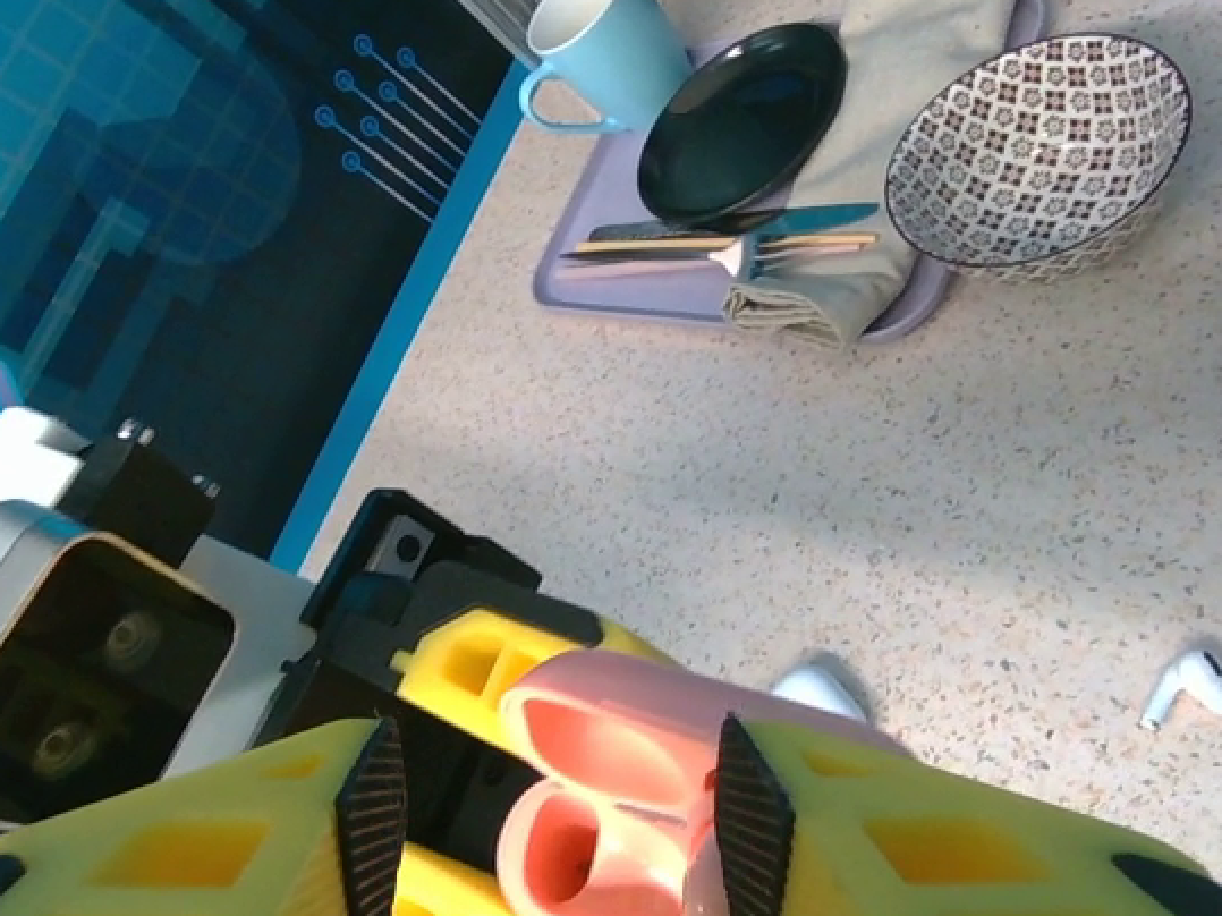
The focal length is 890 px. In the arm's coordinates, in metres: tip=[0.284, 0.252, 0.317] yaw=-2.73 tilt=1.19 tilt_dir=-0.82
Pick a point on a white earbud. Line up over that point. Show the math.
White earbud: pixel (1200, 674)
Going straight down, the gripper lands at: (683, 800)
Error right in the image ≈ 0.042 m
Error up in the image ≈ 0.077 m
Image right, in the arm's axes = (cos(yaw), sin(yaw)) = (cos(-2.73), sin(-2.73)) = (-0.916, -0.400)
Image up, in the arm's axes = (-sin(yaw), cos(yaw)) = (0.400, -0.916)
Move = error right × image right + error up × image up = 0.042 × (-0.916, -0.400) + 0.077 × (0.400, -0.916) = (-0.008, -0.087) m
Target = tip + move = (0.284, 0.252) + (-0.008, -0.087) = (0.276, 0.165) m
Length of the move = √((-0.008)² + (-0.087)²) = 0.087 m
Lined up already (within 0.02 m)? 0.087 ≥ 0.02, so no
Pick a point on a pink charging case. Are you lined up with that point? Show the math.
Pink charging case: pixel (599, 844)
Going straight down, the gripper lands at: (683, 800)
Error right in the image ≈ -0.021 m
Error up in the image ≈ -0.002 m
Image right, in the arm's axes = (cos(yaw), sin(yaw)) = (cos(-2.73), sin(-2.73)) = (-0.916, -0.400)
Image up, in the arm's axes = (-sin(yaw), cos(yaw)) = (0.400, -0.916)
Move = error right × image right + error up × image up = -0.021 × (-0.916, -0.400) + (-0.002) × (0.400, -0.916) = (0.018, 0.010) m
Target = tip + move = (0.284, 0.252) + (0.018, 0.010) = (0.302, 0.262) m
Length of the move = √(0.018² + 0.010²) = 0.021 m
Lined up (within 0.02 m)? 0.021 ≥ 0.02, so no
